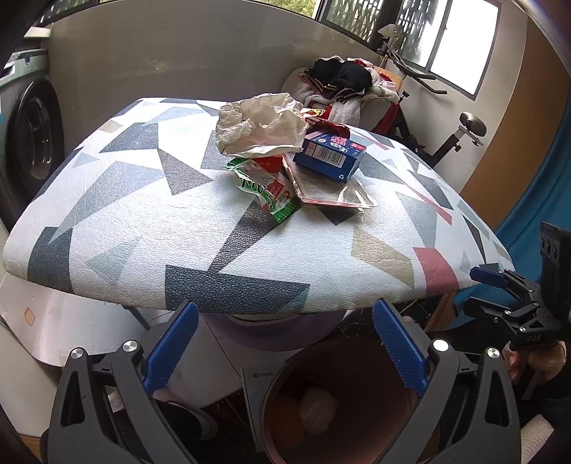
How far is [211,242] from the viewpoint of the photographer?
0.185m

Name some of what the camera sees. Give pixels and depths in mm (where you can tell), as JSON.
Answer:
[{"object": "exercise bike", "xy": [460, 132]}, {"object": "crumpled paper bag", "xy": [261, 125], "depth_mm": 252}, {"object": "blue box", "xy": [329, 154], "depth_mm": 258}, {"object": "purple round tub", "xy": [271, 328]}, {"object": "clear plastic tray", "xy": [331, 193]}, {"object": "patterned table", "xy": [143, 214], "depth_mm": 186}]

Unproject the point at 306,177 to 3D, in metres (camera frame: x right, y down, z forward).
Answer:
(0.029, -0.076, 0.273)

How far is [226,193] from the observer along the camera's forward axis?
23.5cm

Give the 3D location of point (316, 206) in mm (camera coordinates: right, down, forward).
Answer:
(39, -36, 257)

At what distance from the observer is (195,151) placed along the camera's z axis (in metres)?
0.288

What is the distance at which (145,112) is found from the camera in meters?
0.371

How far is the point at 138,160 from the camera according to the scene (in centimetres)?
24.3

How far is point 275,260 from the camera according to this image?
188 millimetres

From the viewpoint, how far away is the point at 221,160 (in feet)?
0.930

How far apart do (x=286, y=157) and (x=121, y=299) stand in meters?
0.266

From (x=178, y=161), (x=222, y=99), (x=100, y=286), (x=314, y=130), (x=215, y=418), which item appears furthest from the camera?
(x=222, y=99)

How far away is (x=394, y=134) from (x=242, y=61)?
3.590 feet

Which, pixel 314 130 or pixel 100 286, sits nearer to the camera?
pixel 100 286

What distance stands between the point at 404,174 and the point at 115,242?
52.5cm

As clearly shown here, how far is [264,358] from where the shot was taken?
55.6 centimetres

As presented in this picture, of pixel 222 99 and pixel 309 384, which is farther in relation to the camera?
pixel 222 99

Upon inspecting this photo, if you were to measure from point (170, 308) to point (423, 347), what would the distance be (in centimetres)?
16.2
